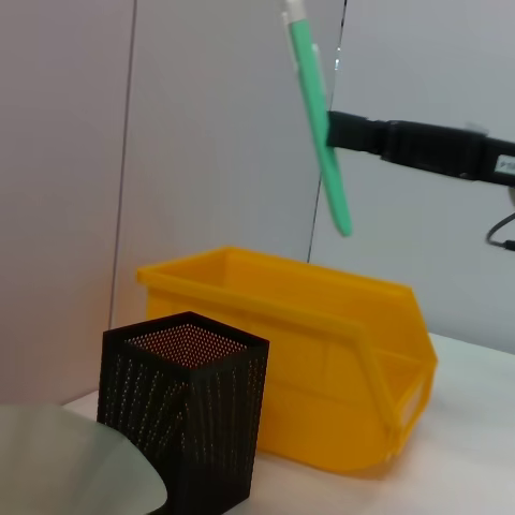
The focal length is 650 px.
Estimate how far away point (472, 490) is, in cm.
48.5
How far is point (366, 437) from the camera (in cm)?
45.5
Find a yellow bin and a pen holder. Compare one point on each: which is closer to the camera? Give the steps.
Yellow bin: at (351, 365), depth ≈ 44.5 cm
Pen holder: at (182, 376), depth ≈ 35.3 cm
Depths: 35.3 < 44.5
Closer: pen holder
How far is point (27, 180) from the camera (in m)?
0.443
